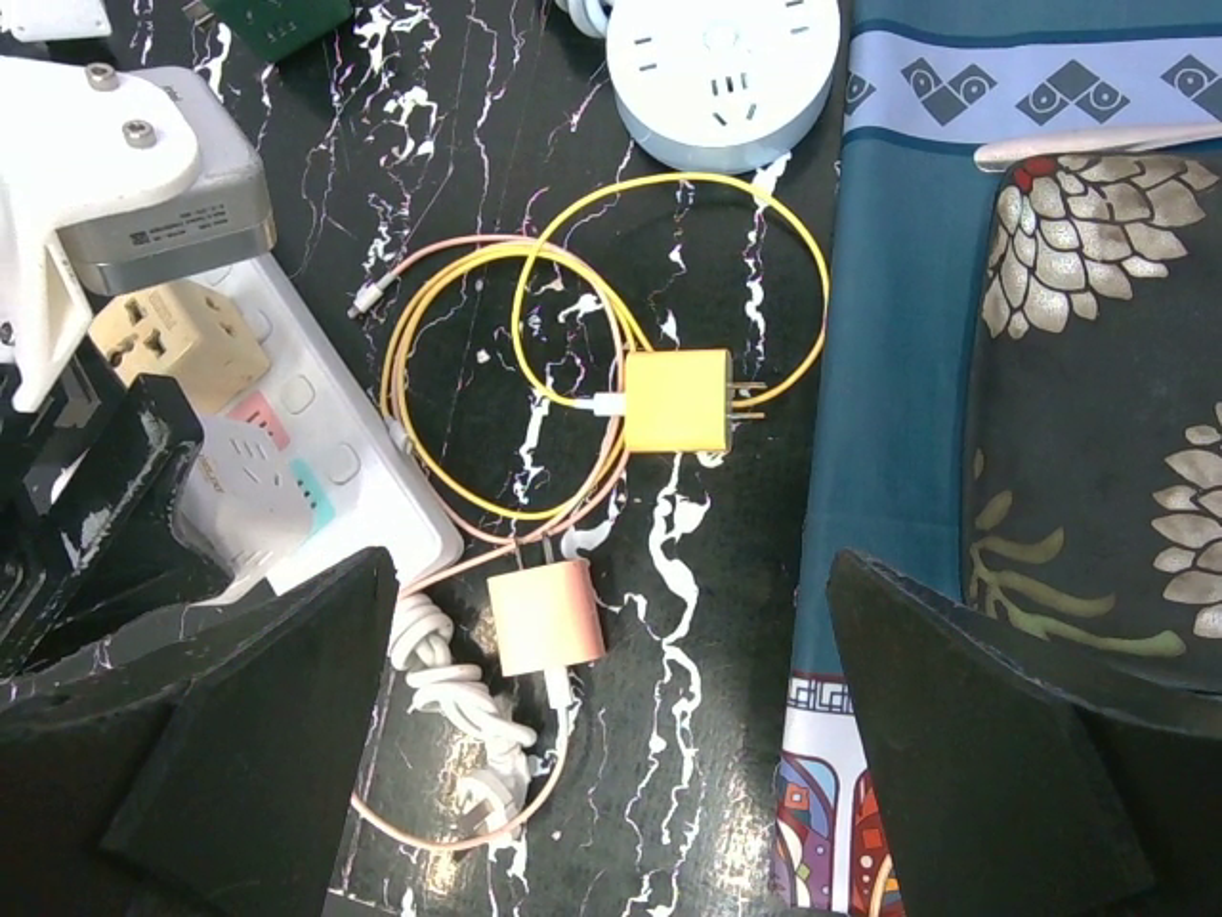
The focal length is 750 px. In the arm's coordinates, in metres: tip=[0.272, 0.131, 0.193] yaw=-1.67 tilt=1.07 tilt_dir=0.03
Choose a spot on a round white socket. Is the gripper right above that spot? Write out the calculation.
Round white socket: pixel (722, 81)
Where the gripper would land: (711, 585)
Offset right in the image ~ 0.017 m
Offset up in the image ~ 0.212 m
Image right, in the arm's axes = (cos(yaw), sin(yaw)) = (cos(-1.67), sin(-1.67)) = (-0.099, -0.995)
Image up, in the arm's axes = (-sin(yaw), cos(yaw)) = (0.995, -0.099)
Move = offset right * image right + offset up * image up = 0.017 * (-0.099, -0.995) + 0.212 * (0.995, -0.099) = (0.209, -0.038) m
New position = tip + move = (0.272, 0.131) + (0.209, -0.038) = (0.481, 0.093) m
Length of the move = sqrt(0.209**2 + (-0.038)**2) = 0.212 m
Lined up (within 0.02 m)? 0.212 >= 0.02, so no
